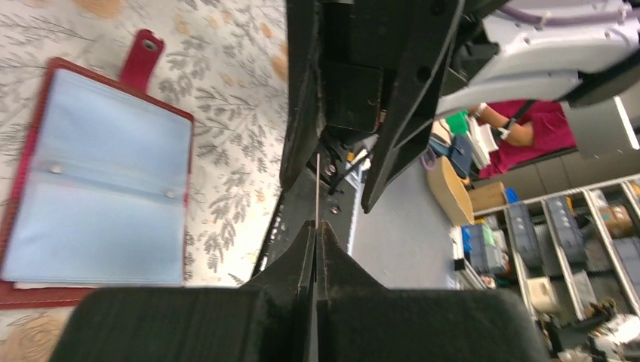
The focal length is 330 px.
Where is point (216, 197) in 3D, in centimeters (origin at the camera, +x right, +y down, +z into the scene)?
(-9.3, 1.1, 28.9)

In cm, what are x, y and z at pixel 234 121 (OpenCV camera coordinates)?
(-9.0, -6.5, 33.4)

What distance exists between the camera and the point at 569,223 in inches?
149.62

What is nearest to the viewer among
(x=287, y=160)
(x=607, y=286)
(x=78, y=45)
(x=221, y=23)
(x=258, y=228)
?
(x=287, y=160)

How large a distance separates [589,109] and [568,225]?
372.1cm

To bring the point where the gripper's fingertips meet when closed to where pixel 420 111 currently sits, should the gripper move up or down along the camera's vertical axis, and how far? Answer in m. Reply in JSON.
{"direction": "up", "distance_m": 0.064}

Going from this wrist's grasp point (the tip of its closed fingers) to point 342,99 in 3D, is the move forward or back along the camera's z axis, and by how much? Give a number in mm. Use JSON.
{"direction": "forward", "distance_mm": 78}

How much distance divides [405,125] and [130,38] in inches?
9.37

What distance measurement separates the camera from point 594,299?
3.374 m

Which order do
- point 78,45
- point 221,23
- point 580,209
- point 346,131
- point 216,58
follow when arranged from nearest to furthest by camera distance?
point 78,45, point 216,58, point 221,23, point 346,131, point 580,209

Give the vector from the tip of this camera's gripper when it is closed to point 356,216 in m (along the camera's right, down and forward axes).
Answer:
(0.051, 0.026, 0.309)

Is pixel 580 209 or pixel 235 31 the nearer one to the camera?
pixel 235 31

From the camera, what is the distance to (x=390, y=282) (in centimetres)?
48.5

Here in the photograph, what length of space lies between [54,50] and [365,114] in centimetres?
21.8

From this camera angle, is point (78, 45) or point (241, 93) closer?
point (78, 45)

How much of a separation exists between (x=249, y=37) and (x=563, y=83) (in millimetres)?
389

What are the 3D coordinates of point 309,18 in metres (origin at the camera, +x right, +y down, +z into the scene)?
(-0.007, -0.095, 0.185)

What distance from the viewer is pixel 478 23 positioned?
266 mm

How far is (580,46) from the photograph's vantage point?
32.8 centimetres

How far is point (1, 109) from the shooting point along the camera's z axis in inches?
7.42

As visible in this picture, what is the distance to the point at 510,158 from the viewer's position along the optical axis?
160.9 cm

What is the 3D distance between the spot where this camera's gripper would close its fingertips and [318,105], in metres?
0.094

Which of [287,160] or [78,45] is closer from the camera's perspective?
[287,160]

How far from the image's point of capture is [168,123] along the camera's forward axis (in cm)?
26.0

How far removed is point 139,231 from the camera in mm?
218

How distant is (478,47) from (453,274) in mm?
552

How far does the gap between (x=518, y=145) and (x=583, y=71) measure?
4.457 feet
